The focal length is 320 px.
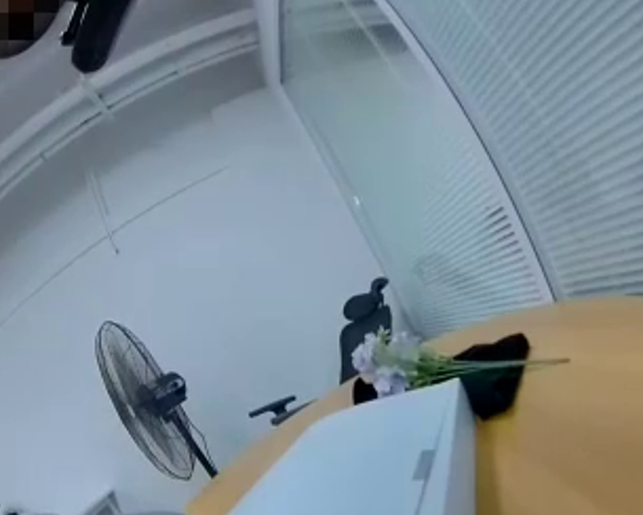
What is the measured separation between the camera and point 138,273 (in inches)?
77.00

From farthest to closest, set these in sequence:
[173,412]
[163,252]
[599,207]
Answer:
[163,252] > [173,412] > [599,207]

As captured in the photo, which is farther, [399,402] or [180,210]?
[180,210]

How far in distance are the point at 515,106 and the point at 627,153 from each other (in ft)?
0.83

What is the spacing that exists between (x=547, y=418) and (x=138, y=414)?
1.55 metres

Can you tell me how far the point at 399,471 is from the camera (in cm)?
18.9

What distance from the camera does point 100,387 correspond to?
1762mm

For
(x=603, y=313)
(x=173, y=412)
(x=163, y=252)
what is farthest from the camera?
(x=163, y=252)

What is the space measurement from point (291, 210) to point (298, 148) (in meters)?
0.42

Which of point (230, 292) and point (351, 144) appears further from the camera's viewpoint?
point (230, 292)

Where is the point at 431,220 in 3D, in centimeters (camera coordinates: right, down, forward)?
(36.9, -14.0, 108.6)

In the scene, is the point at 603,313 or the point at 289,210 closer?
the point at 603,313

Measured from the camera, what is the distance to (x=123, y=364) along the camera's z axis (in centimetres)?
129.9

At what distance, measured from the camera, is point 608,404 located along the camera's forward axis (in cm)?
19.4

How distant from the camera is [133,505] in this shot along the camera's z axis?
1.56m

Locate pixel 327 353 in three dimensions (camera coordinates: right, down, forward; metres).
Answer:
(0.026, 0.547, 1.795)

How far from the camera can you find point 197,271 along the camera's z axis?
1.95 meters

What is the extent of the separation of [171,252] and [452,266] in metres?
1.65

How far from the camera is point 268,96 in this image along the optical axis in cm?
226.3

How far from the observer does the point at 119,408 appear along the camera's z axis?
1258mm

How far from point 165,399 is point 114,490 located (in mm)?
1087

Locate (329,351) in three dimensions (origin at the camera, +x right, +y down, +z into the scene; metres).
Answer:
(0.039, 0.536, 1.798)

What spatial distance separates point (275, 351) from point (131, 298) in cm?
96.2
